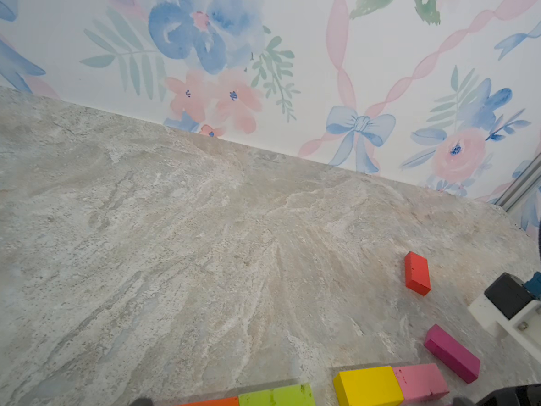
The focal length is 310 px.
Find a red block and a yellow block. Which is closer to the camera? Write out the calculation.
Red block: at (418, 284), depth: about 39.5 cm
Yellow block: at (366, 389), depth: about 26.3 cm
Depths: 26.3 < 39.5
Closer to the camera: yellow block
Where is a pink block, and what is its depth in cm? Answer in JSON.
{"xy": [443, 345], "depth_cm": 33.6}
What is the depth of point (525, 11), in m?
0.50
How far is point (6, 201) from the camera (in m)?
0.27
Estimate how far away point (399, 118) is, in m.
0.57
